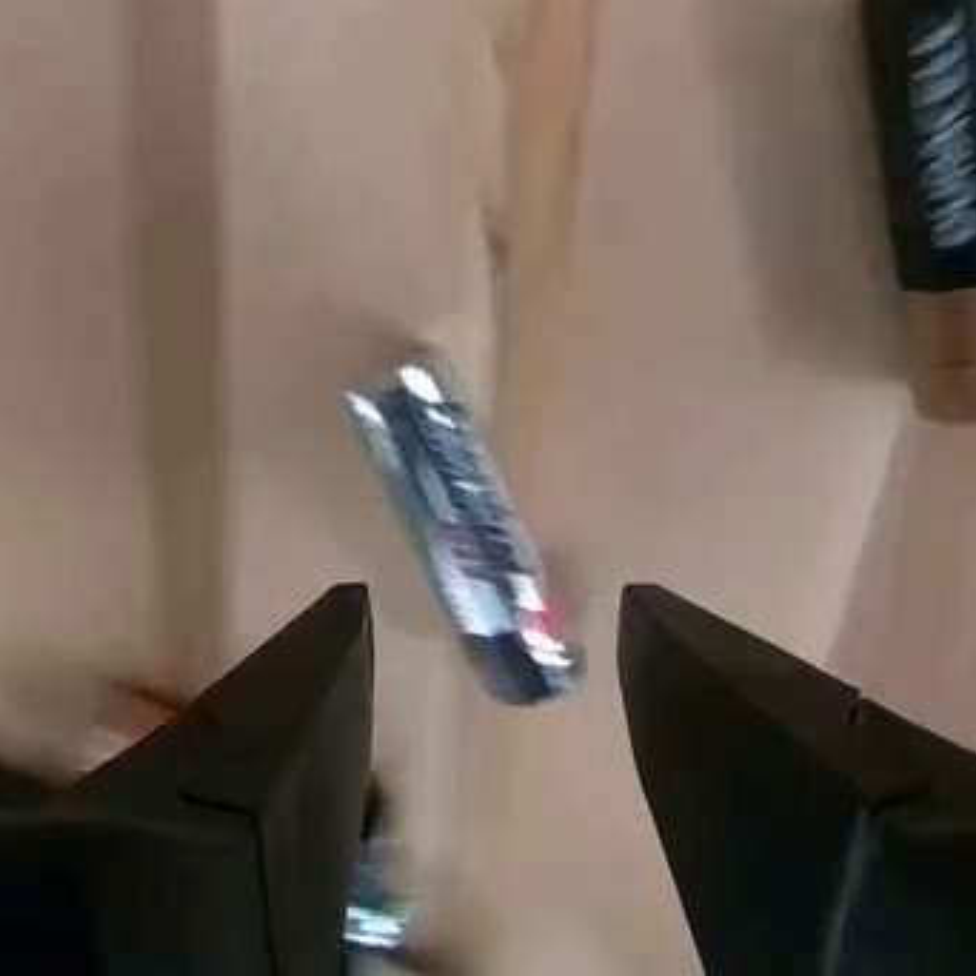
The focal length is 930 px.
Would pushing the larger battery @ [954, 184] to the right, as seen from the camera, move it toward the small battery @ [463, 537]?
no

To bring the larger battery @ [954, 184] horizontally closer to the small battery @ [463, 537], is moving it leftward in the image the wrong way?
no

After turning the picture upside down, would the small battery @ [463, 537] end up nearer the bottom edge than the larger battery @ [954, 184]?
no

